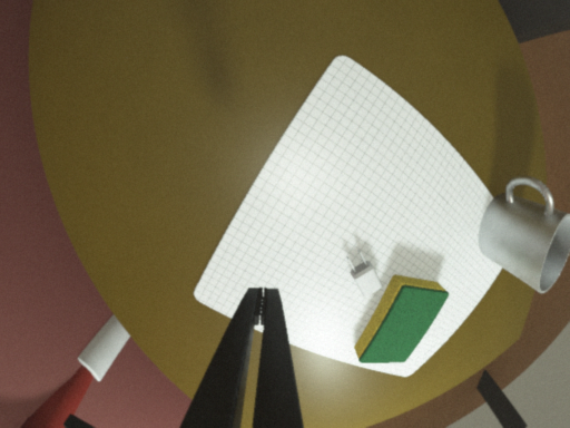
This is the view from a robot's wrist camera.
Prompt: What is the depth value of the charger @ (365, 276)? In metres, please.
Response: ~0.211 m.

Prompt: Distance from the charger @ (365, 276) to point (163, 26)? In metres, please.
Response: ~0.323 m.

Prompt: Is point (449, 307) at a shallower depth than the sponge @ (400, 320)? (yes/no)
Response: No.

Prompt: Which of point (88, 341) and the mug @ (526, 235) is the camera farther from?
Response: Point (88, 341).

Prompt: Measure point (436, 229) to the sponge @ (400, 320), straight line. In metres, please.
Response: ~0.108 m.

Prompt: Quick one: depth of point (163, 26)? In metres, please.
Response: ~0.159 m.

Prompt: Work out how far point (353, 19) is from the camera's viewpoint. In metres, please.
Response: ~0.164 m.

